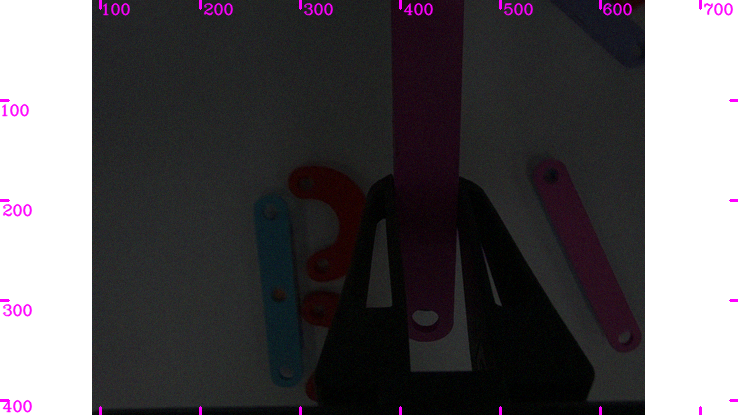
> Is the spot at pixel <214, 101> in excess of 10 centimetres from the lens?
Yep.
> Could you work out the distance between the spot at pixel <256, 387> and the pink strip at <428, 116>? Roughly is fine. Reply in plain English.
From the spot at pixel <256, 387> to the pink strip at <428, 116> it is 23 centimetres.
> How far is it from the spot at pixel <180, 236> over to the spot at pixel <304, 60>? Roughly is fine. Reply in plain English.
Going straight from the spot at pixel <180, 236> to the spot at pixel <304, 60> covers 13 centimetres.
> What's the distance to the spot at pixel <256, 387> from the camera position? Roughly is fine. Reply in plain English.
The range from the camera to the spot at pixel <256, 387> is 25 centimetres.
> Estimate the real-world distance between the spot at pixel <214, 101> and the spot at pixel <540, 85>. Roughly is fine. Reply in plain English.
Between the spot at pixel <214, 101> and the spot at pixel <540, 85>, the distance is 20 centimetres.
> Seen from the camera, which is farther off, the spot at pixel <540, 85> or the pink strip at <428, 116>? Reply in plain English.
Comparing how far the spot at pixel <540, 85> and the pink strip at <428, 116> are from the camera, the farther is the spot at pixel <540, 85>.
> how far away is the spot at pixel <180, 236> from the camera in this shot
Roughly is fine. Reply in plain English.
Along the camera's viewing axis, the spot at pixel <180, 236> is 24 centimetres out.
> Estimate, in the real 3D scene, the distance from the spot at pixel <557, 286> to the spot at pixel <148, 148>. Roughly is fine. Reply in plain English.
Taking depth into account, the spot at pixel <557, 286> and the spot at pixel <148, 148> are 27 centimetres apart.
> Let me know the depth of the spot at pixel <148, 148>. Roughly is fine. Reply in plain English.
The spot at pixel <148, 148> has a depth from the camera of 24 centimetres.
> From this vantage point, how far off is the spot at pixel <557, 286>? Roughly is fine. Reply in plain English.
Relative to the camera, the spot at pixel <557, 286> sits at a depth of 23 centimetres.
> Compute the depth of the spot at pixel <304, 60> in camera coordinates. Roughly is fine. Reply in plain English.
Seen from the camera, the spot at pixel <304, 60> lies at a depth of 22 centimetres.
